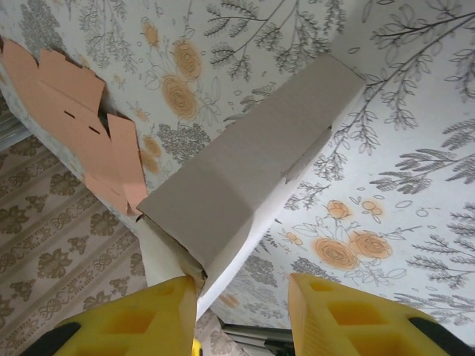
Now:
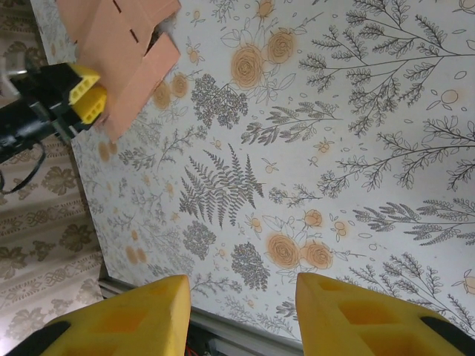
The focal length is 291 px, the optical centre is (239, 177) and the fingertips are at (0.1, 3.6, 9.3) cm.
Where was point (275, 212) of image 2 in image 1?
[300, 219]
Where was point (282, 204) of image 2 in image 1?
[300, 208]
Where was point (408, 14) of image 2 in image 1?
out of view
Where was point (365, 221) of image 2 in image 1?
[392, 188]
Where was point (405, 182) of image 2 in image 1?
[403, 121]
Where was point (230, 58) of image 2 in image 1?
[163, 99]
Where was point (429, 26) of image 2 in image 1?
out of view
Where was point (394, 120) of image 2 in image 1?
[338, 59]
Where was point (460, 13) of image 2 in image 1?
out of view
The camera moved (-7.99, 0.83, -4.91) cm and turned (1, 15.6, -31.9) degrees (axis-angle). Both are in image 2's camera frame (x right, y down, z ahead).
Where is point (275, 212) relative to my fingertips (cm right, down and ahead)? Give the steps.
Match in image 1: (300, 219)
Lens distortion: small
With the camera's turn undone = (300, 219) rotated by (-1, -15.6, 31.9) degrees = (191, 228)
Parallax in x = 191 - 275 = -84 px
Pixels from centre = 191 - 239 = -48 px
Depth = (focal length × move right - pixels from centre × move ahead) / parallax = (291 × (-7.99) - (-48) × (-4.91)) / (-84) = (-2325.09 - 235.68) / (-84) = -2560.77 / (-84) = 30.5 cm
Right of the camera = (x - centre x) × depth / focal length = (275 - 239) × 30.5 / 291 = 3.8 cm
Down from the camera = (y - centre y) × depth / focal length = (212 - 177) × 30.5 / 291 = 3.7 cm
From the fingertips = (right, down, depth) - fingertips = (3.8, 3.7, 30.5) - (0.1, 3.6, 9.3) = (3.7, 0.1, 21.2) cm
Between the fingers? no
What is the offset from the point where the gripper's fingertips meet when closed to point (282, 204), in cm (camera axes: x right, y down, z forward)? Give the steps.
Match in image 1: (300, 208)
Lens distortion: small
With the camera's turn undone = (300, 208) rotated by (-1, -15.6, 31.9) degrees = (197, 218)
Parallax in x = 197 - 282 = -85 px
Pixels from centre = 197 - 239 = -42 px
Depth = (focal length × move right - pixels from centre × move ahead) / parallax = (291 × (-7.99) - (-42) × (-4.91)) / (-85) = (-2325.09 - 206.22) / (-85) = -2531.31 / (-85) = 29.8 cm
Right of the camera = (x - centre x) × depth / focal length = (282 - 239) × 29.8 / 291 = 4.4 cm
Down from the camera = (y - centre y) × depth / focal length = (204 - 177) × 29.8 / 291 = 2.8 cm
From the fingertips = (right, down, depth) - fingertips = (4.4, 2.8, 29.8) - (0.1, 3.6, 9.3) = (4.3, -0.8, 20.5) cm
Between the fingers? no
